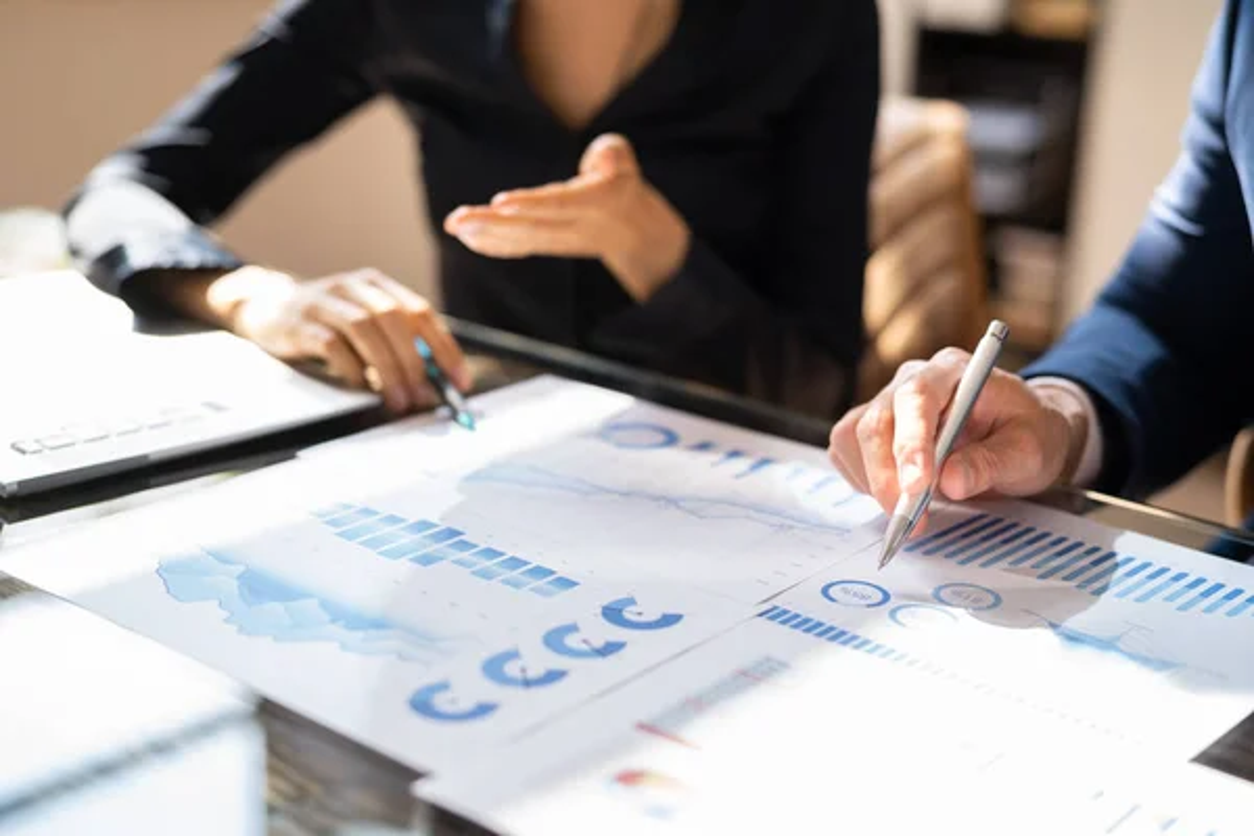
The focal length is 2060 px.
Question: Depth-wise, how much farther is pixel 751,360 than pixel 862,462, in cm?
Answer: That's about 34.3 cm.

Question: From the camera, how far is the shirt cuff, in cm?
Answer: Its depth is about 109.2 cm.

Question: Depth of the ballpoint pen @ 945,437 from the viewer, in cm?
Answer: Roughly 96.9 cm from the viewpoint.

